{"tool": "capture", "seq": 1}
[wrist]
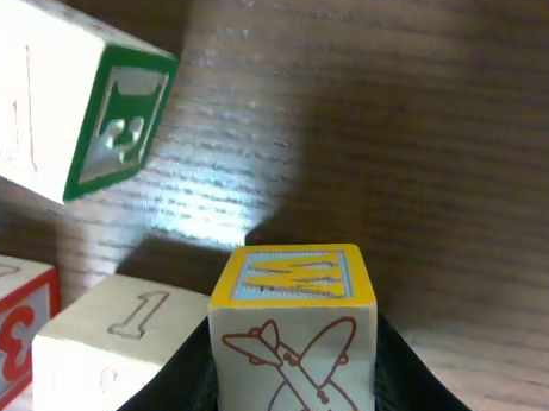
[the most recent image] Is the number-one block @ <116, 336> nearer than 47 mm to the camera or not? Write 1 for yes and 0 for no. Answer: 0
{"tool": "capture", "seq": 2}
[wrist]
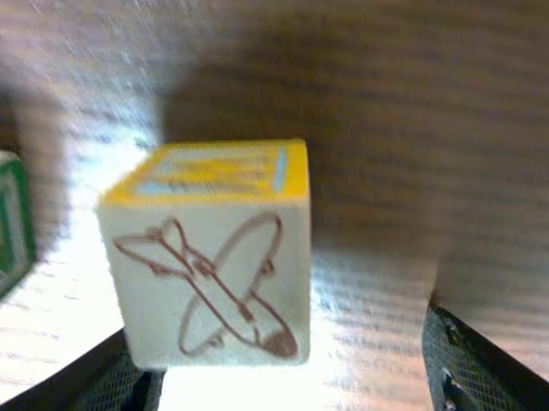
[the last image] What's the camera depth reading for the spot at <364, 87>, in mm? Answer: From where the picture was taken, the spot at <364, 87> is about 73 mm away.
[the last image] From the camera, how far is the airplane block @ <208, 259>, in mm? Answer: The camera sees the airplane block @ <208, 259> at a depth of 55 mm.
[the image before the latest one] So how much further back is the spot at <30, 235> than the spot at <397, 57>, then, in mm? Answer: The additional distance from the camera to the spot at <30, 235>, beyond the spot at <397, 57>, is 27 mm.
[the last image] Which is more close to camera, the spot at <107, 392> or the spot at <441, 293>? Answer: Between the spot at <107, 392> and the spot at <441, 293>, the one more in the foreground is the spot at <107, 392>.
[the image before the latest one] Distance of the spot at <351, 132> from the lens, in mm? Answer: Measured from the camera, the spot at <351, 132> is 86 mm away.
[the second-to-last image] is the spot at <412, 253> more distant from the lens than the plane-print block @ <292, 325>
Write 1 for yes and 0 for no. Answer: 1
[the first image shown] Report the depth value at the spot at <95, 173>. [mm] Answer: In camera coordinates, the spot at <95, 173> has a depth of 76 mm.
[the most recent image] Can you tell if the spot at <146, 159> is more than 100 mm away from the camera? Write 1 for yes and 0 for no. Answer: 0
